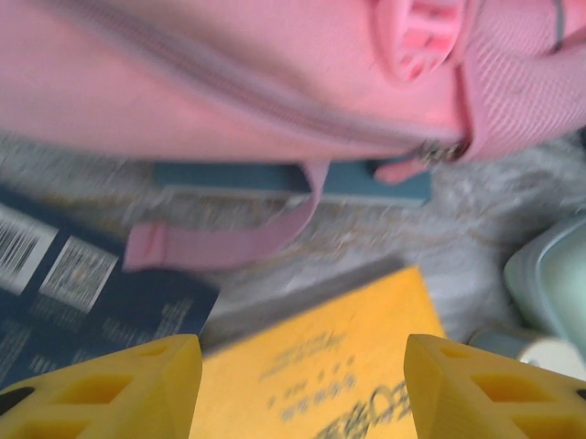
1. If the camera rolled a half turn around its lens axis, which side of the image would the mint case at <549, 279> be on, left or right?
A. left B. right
A
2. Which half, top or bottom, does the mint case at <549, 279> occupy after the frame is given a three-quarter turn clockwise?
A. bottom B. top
B
